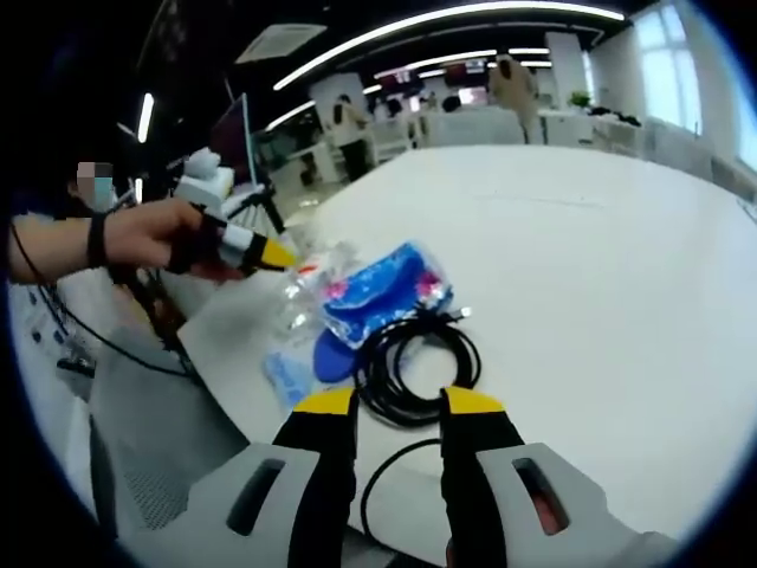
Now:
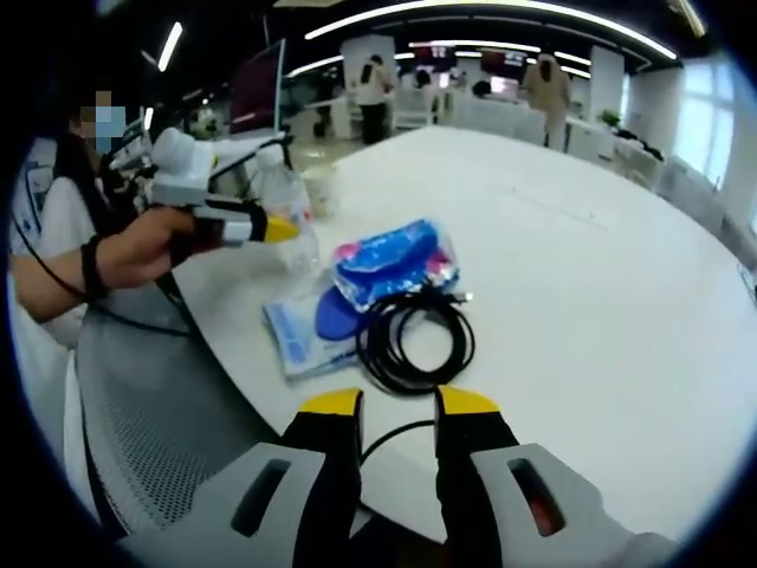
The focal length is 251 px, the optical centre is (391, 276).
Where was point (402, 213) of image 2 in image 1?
[389, 242]
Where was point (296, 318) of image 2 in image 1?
[294, 366]
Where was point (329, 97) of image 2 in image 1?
[309, 144]
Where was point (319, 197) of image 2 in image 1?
[305, 241]
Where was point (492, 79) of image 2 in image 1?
[460, 92]
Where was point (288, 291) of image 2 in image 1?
[283, 340]
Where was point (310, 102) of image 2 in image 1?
[292, 152]
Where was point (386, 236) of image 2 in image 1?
[373, 267]
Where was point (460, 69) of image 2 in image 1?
[428, 90]
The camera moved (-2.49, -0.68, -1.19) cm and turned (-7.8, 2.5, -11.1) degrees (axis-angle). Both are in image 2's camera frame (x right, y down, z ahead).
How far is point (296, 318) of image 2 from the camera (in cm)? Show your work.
Same point in image 1: (294, 366)
Lens distortion: too large to triangulate
Depth ≈ 26.6 cm
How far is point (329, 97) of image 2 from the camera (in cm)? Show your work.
Same point in image 1: (309, 144)
Lens distortion: too large to triangulate
Depth ≈ 353.4 cm
